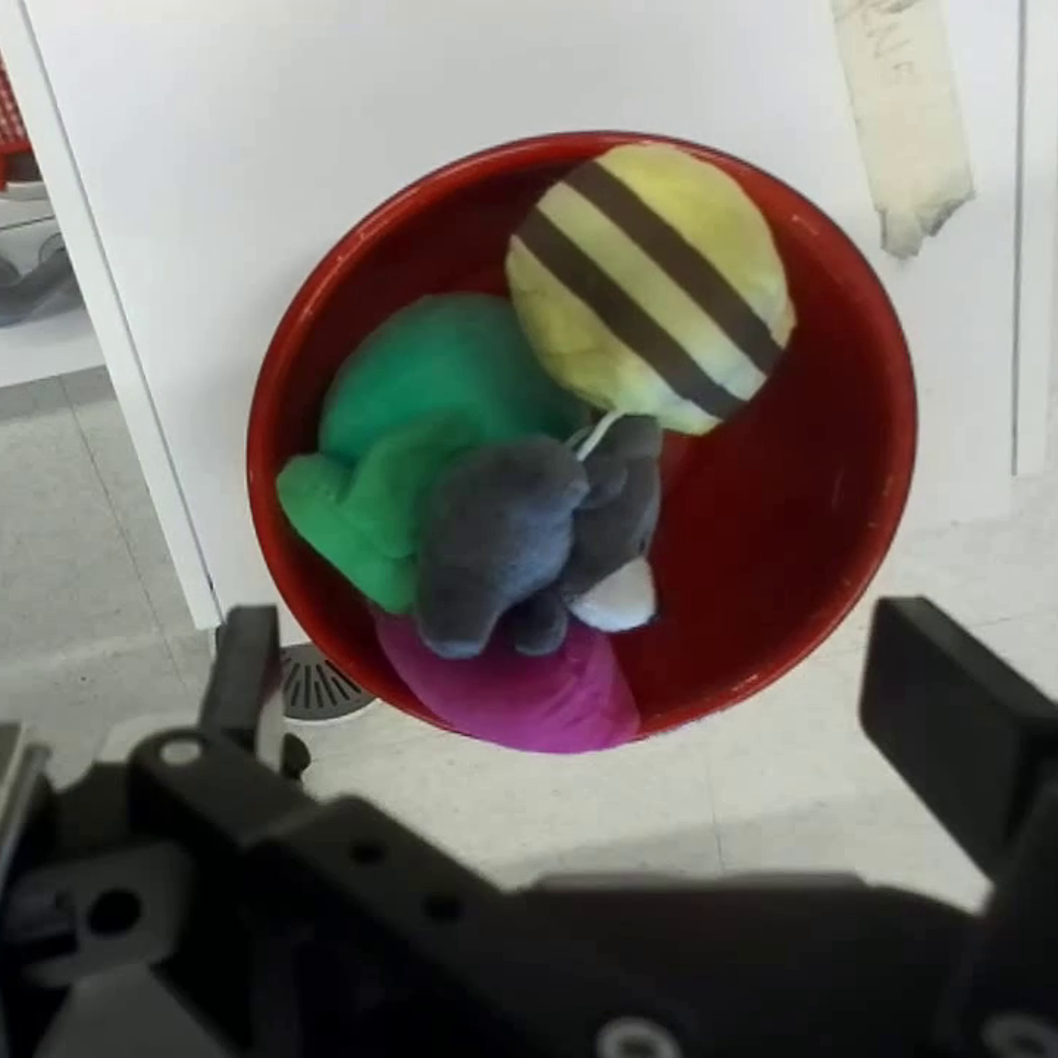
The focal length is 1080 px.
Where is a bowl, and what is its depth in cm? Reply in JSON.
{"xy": [804, 485], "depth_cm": 28.2}
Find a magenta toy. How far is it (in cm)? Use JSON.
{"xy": [525, 691], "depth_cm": 24.8}
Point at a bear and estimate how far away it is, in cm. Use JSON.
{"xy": [507, 531], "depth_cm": 21.7}
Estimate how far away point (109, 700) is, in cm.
131.2
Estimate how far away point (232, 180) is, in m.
0.282
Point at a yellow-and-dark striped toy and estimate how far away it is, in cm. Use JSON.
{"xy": [650, 287], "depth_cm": 19.7}
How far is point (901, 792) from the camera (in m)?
1.349
